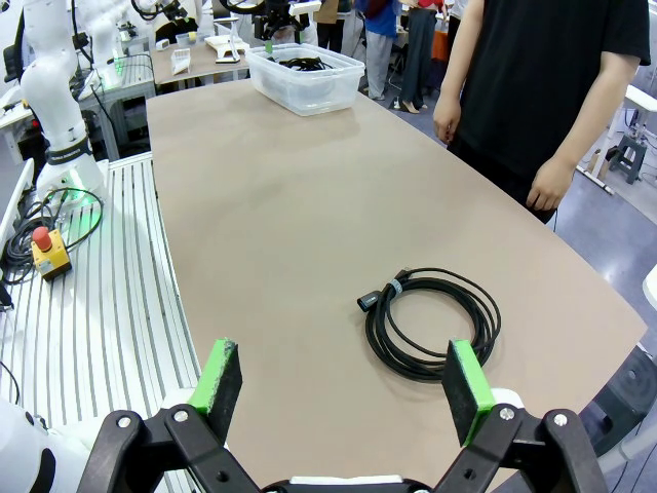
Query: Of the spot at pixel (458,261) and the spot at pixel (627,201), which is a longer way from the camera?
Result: the spot at pixel (627,201)
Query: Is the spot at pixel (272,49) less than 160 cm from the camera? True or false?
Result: true
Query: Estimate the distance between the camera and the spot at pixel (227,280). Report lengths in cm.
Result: 46.5 cm
